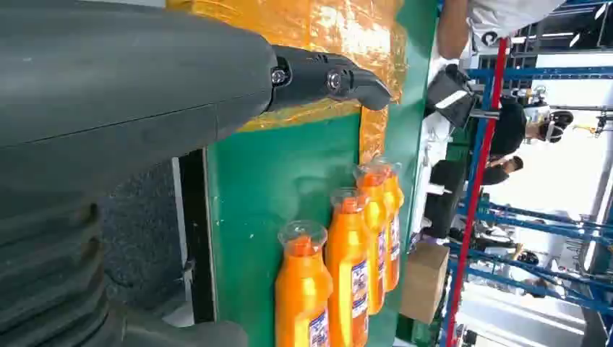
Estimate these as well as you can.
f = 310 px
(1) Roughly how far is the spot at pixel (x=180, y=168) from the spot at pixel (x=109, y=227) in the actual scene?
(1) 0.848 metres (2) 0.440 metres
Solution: (1) 0.848 metres
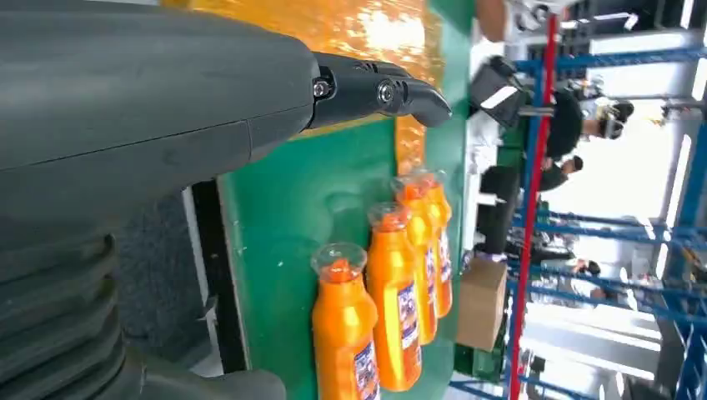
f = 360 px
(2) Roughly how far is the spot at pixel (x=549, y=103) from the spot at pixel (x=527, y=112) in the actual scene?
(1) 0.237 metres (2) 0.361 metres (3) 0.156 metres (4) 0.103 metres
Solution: (3) 0.156 metres
